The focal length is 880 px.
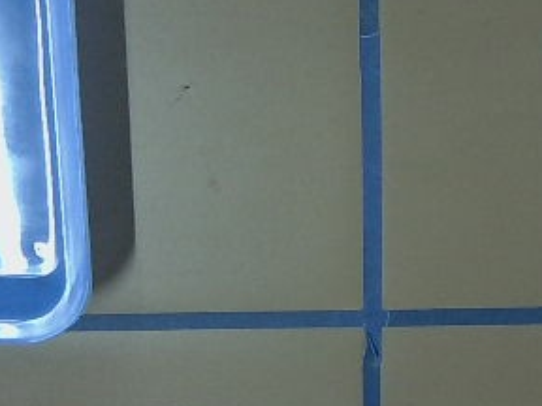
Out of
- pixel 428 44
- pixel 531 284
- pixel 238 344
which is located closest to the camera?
pixel 428 44

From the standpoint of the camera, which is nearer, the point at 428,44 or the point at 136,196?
the point at 428,44

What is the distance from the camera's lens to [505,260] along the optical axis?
461 mm

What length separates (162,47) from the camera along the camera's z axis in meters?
0.443

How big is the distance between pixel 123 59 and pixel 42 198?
8.7cm

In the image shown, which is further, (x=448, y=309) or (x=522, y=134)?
(x=448, y=309)

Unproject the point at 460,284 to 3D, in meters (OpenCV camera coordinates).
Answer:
(0.101, 0.044, 0.469)

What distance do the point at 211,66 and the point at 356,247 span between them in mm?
121

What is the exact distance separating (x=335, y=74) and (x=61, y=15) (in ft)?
0.435

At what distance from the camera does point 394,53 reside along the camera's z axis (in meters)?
0.430

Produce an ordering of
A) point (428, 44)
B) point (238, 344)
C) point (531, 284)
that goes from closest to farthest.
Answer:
point (428, 44), point (531, 284), point (238, 344)

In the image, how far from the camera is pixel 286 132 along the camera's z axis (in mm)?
451

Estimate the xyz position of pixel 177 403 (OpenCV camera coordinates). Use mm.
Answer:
(-50, 110, 510)

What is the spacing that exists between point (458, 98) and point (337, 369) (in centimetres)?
16.5

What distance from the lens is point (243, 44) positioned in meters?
0.438

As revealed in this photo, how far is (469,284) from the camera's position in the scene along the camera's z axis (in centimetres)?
46.8

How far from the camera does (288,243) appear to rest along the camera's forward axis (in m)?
0.471

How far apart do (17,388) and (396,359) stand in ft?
0.685

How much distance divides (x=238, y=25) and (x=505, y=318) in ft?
0.696

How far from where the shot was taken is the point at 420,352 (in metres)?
0.485

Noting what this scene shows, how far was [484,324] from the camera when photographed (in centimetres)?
47.5

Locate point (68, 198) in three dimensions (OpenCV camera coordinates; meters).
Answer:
(-0.098, -0.003, 0.447)

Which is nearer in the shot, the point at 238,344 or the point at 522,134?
the point at 522,134
